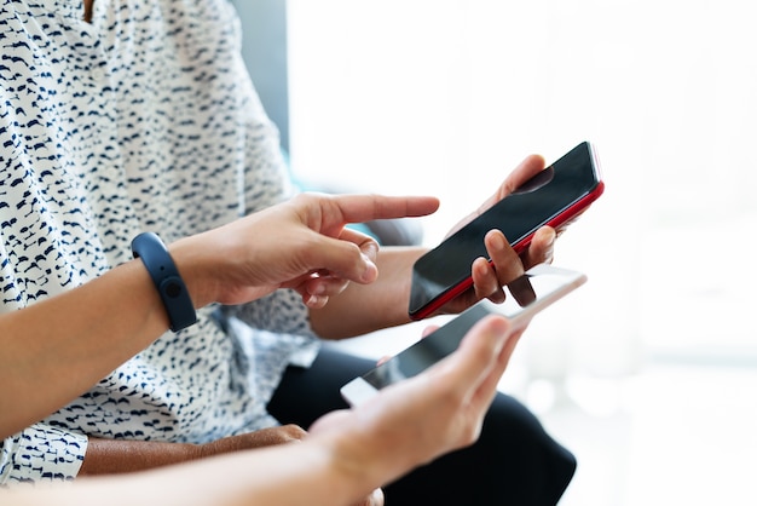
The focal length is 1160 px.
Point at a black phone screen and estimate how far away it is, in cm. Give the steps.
Pixel: (506, 219)
Edge pixels: (409, 304), (593, 161)
Size in the image = √((593 − 409)² + (304 − 161)²) = 233 px
True size ≈ 14.5 cm
Depth = focal length × true size / size in the image = 1160 × 14.5 / 233 = 72.2 cm
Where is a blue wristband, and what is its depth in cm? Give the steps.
Pixel: (166, 280)
Edge pixels: (143, 233), (188, 326)
Size in the image = √((188 − 143)² + (326 − 233)²) = 103 px
True size ≈ 5.7 cm
Depth = focal length × true size / size in the image = 1160 × 5.7 / 103 = 64.2 cm
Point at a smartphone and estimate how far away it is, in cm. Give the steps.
Pixel: (451, 332)
Edge pixels: (345, 397), (577, 271)
Size in the image = √((577 − 345)² + (397 − 271)²) = 264 px
True size ≈ 14.1 cm
Depth = focal length × true size / size in the image = 1160 × 14.1 / 264 = 62.0 cm
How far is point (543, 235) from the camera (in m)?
0.689
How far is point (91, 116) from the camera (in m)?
0.771
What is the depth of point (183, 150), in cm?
83.2
